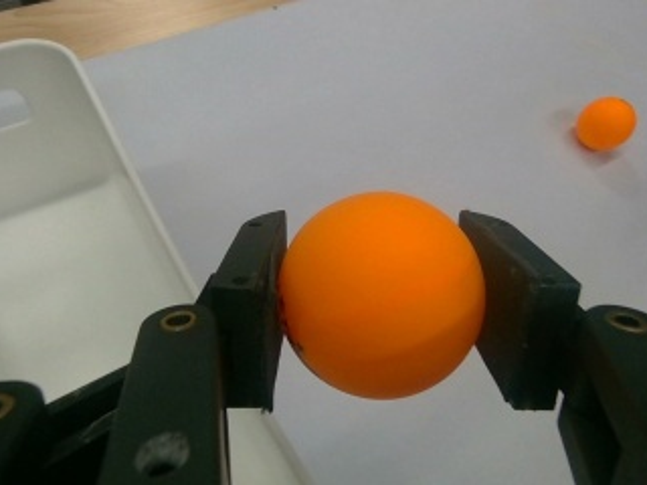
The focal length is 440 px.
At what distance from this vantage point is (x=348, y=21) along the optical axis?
0.385m

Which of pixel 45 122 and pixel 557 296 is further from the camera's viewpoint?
pixel 45 122

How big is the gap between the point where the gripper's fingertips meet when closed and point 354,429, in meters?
0.156

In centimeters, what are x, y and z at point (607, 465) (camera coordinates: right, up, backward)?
(4.2, -3.3, -6.4)

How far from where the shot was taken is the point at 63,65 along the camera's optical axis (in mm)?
206

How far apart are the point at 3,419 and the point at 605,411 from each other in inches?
3.19

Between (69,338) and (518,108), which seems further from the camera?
(518,108)

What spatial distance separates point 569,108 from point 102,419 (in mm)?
416

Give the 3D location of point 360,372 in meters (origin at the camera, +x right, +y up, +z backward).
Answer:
(0.007, -0.024, -0.082)

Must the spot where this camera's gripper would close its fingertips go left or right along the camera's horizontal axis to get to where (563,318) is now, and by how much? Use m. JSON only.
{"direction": "right", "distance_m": 0.030}

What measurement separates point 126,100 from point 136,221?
10.8cm

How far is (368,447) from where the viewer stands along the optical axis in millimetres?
230

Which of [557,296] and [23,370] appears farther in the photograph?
[23,370]

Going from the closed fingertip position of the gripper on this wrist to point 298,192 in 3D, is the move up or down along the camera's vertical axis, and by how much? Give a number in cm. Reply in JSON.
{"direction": "up", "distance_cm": 3.6}

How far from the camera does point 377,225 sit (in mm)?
84

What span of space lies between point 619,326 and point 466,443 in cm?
19.5

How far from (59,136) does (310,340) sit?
0.225m

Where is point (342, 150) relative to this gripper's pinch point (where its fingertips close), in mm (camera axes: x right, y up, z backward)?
(3, 69, -207)

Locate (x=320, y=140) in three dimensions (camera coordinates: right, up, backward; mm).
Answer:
(-2, 75, -321)

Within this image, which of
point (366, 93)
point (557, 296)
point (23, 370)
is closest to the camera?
point (557, 296)

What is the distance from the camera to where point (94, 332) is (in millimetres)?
236

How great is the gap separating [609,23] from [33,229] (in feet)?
1.762

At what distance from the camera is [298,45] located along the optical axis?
363 millimetres

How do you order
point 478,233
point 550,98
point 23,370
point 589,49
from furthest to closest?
point 589,49 > point 550,98 > point 23,370 > point 478,233

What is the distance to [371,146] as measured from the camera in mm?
324

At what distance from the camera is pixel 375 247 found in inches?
3.22

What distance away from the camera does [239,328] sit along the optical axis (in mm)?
77
